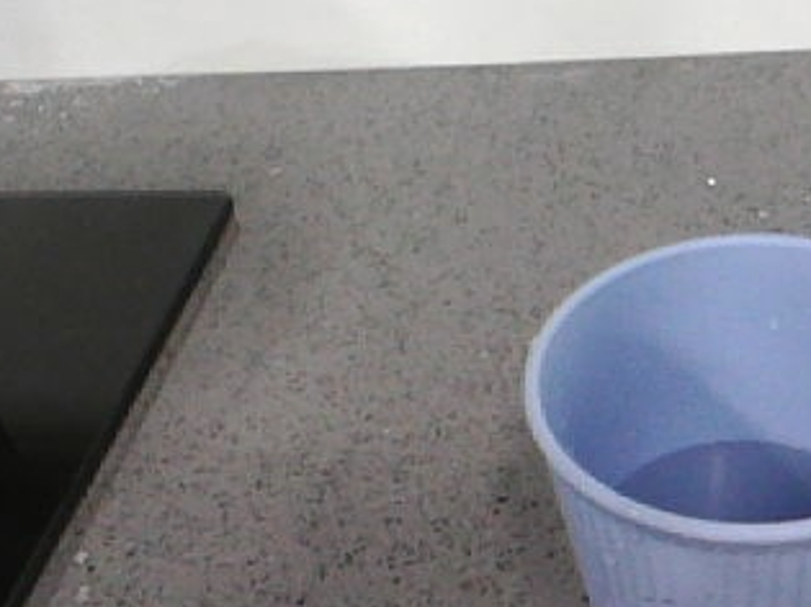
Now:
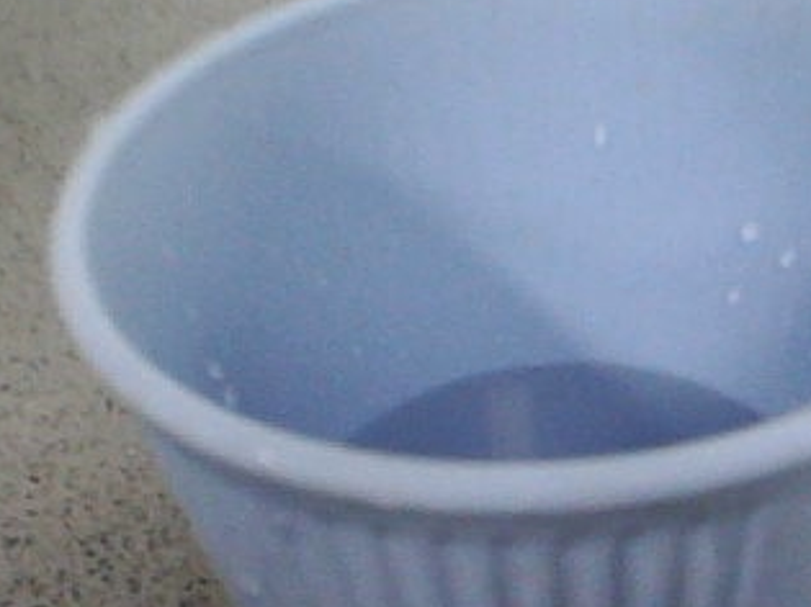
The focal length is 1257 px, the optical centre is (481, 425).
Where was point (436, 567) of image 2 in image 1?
[704, 563]
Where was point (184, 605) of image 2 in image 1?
[499, 566]
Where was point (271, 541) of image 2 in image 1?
[632, 548]
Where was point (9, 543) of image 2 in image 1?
[387, 521]
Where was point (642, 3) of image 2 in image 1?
[800, 269]
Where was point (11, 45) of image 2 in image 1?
[334, 149]
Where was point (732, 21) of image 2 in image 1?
out of view
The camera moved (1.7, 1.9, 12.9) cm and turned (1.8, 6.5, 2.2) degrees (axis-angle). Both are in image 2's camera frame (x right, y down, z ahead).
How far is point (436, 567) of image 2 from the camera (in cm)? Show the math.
In image 1: (704, 563)
Lens distortion: small
Without the rotation = (704, 563) rotated by (-1.8, -6.5, -2.2) degrees = (566, 595)
Parallax in x = 566 − 436 = 130 px
Pixels from centre = 566 − 481 = 85 px
Depth = (focal length × move right − pixels from centre × move ahead) / parallax = (1257 × 1.7 − 85 × 12.9) / 130 = (2136.9 − 1096.5) / 130 = 1040.4 / 130 = 8.0 cm
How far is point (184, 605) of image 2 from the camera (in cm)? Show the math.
In image 1: (499, 566)
Lens distortion: small
Without the rotation = (499, 566) rotated by (-1.8, -6.5, -2.2) degrees = (362, 609)
Parallax in x = 362 − 184 = 178 px
Pixels from centre = 362 − 481 = -119 px
Depth = (focal length × move right − pixels from centre × move ahead) / parallax = (1257 × 1.7 − (-119) × 12.9) / 178 = (2136.9 − (-1535.1)) / 178 = 3672 / 178 = 20.6 cm
